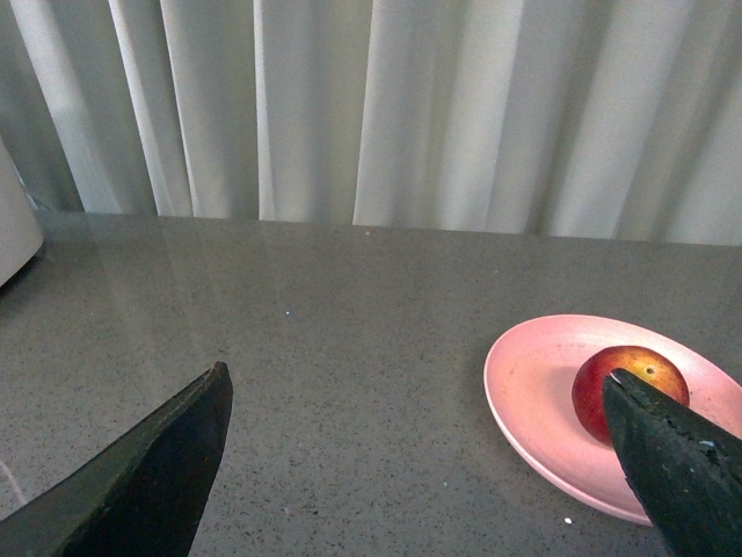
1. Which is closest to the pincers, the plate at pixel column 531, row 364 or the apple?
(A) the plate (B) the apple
B
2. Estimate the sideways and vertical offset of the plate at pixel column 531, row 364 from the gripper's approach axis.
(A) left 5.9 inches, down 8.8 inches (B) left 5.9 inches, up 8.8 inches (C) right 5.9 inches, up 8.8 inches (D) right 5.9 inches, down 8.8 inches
D
